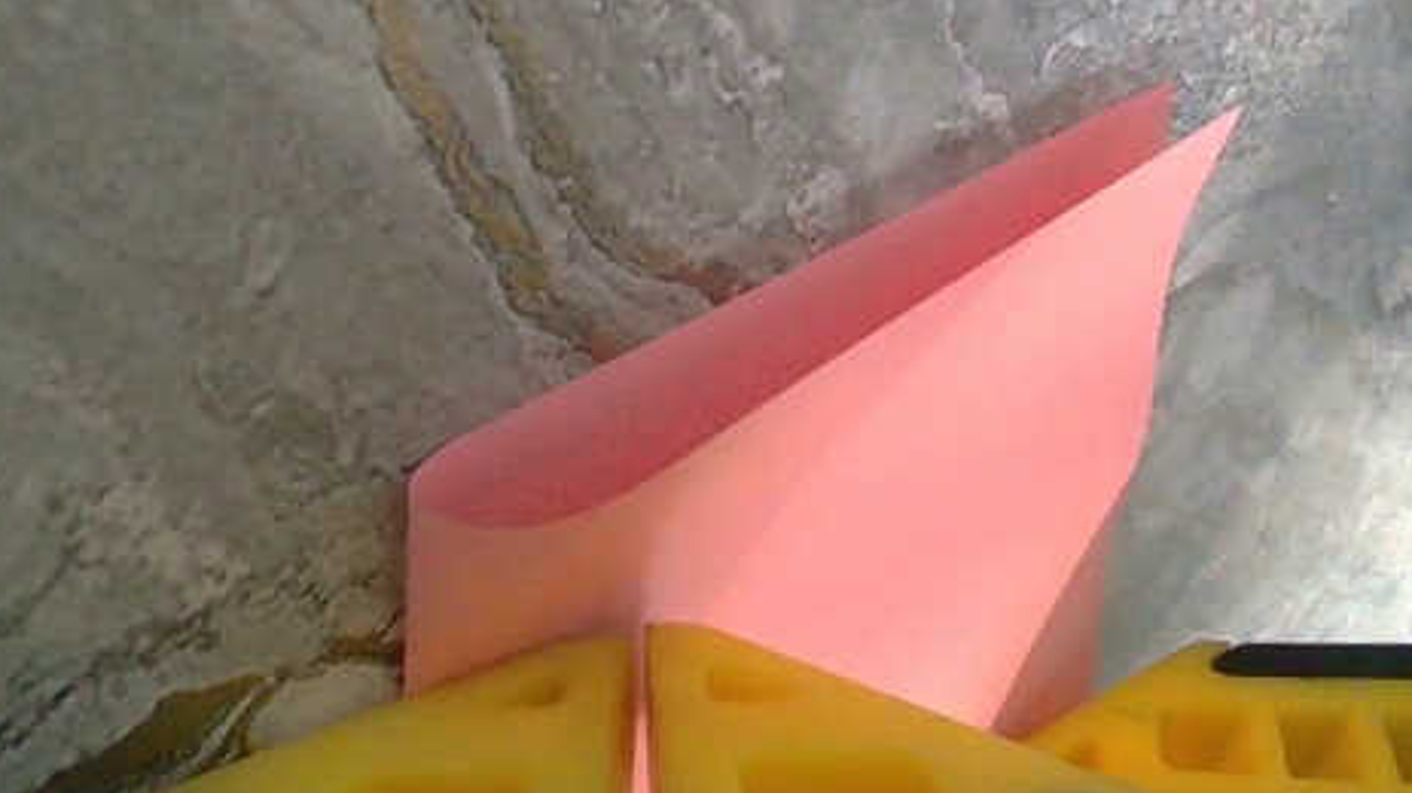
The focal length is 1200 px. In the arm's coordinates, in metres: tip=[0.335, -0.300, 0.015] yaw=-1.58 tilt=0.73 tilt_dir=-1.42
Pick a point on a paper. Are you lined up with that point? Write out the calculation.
Paper: at (867, 468)
Where the gripper would land if lowered vertically: (619, 686)
Error right in the picture ≈ 0.028 m
Error up in the picture ≈ 0.009 m
Picture right, in the arm's axes = (cos(yaw), sin(yaw)) = (cos(-1.58), sin(-1.58)) = (-0.009, -1.000)
Picture up, in the arm's axes = (-sin(yaw), cos(yaw)) = (1.000, -0.009)
Move = error right × picture right + error up × picture up = 0.028 × (-0.009, -1.000) + 0.009 × (1.000, -0.009) = (0.009, -0.028) m
Target = tip + move = (0.335, -0.300) + (0.009, -0.028) = (0.344, -0.328) m
Length of the move = √(0.009² + (-0.028)²) = 0.029 m
Lined up (within 0.02 m)? 0.029 ≥ 0.02, so no
